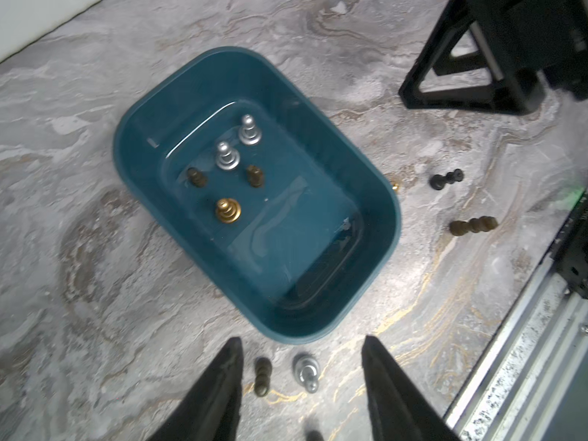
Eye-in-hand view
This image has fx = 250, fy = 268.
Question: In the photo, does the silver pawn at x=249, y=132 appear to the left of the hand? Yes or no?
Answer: yes

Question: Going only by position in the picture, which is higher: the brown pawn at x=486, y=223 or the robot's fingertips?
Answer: The brown pawn at x=486, y=223 is higher in the picture.

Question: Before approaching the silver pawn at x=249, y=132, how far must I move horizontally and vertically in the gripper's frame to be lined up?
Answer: Move 6.0 centimeters left and 3.4 centimeters up.

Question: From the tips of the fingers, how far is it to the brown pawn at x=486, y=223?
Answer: 24.2 centimeters away.

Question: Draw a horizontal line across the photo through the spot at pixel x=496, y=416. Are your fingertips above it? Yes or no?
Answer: Yes.

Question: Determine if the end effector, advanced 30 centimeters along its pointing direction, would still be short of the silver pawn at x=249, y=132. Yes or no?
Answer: no

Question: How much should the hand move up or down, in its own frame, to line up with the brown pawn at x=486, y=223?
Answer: You'd move 3.8 centimeters down.

